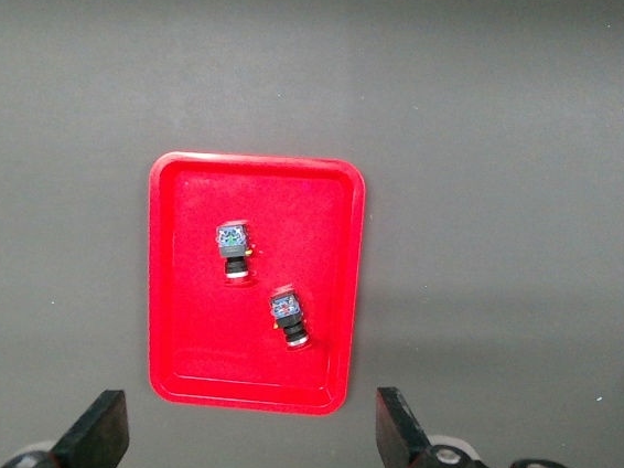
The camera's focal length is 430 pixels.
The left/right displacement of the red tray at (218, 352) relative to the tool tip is 3.0 inches left.
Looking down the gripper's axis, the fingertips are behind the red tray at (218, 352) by 16.5 inches.
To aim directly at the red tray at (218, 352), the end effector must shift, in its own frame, down.
